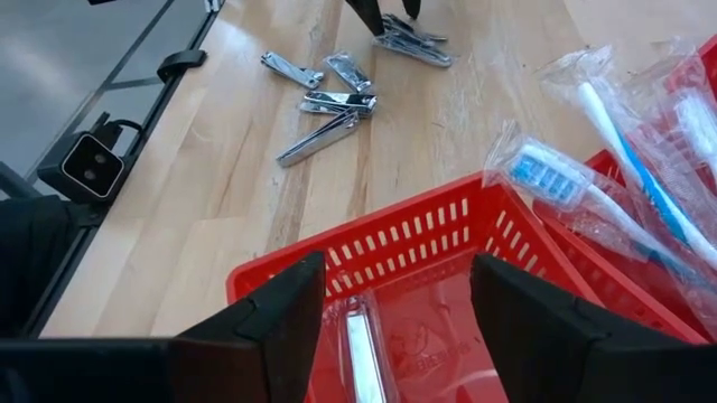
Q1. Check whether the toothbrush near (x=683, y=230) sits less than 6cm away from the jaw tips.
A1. no

